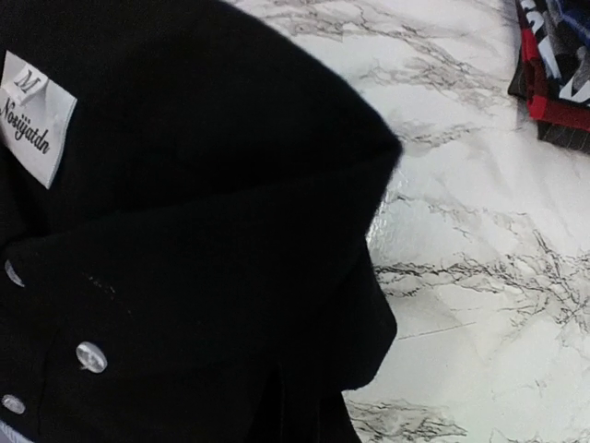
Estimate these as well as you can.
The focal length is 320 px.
**Question:** camera to the spot at pixel [497, 361] distance pls
**Answer:** Somewhere near 175 mm.

**Question:** What depth does the camera see the spot at pixel [495, 201] at?
**Answer:** Depth: 193 mm.

**Question:** Where along the depth axis is the spot at pixel [556, 149], counting from the camera?
**Answer:** Approximately 185 mm.

